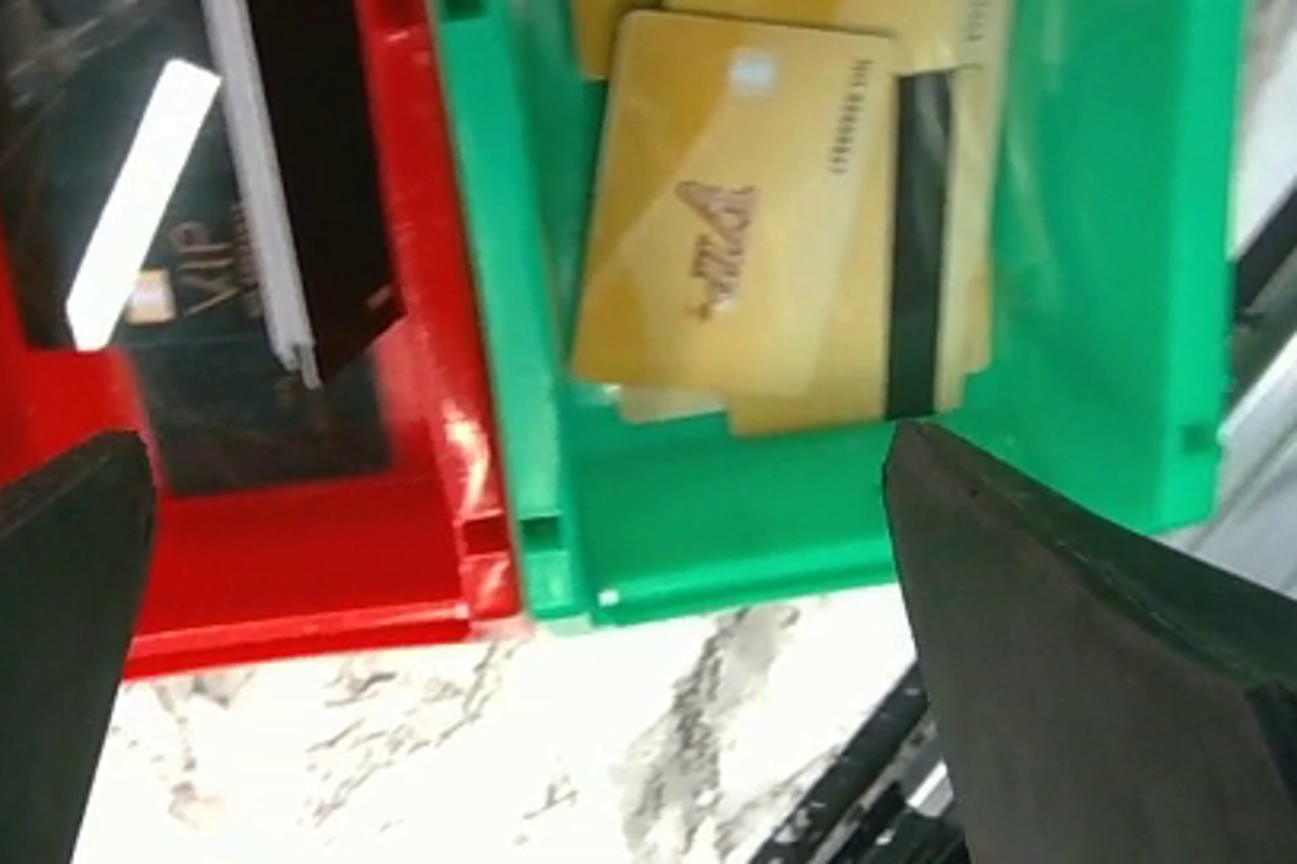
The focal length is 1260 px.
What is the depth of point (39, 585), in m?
0.115
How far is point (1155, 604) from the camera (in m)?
0.088
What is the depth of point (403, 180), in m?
0.188
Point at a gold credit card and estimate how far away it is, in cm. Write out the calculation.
Pixel: (737, 129)
Endpoints: (598, 190), (844, 223)
Span in pixels = √((844 - 598)² + (223 - 190)²) = 248 px
Real span ≈ 5.2 cm
Depth = focal length · real span / span in pixels = 1260 · 5.2 / 248 = 26.4 cm
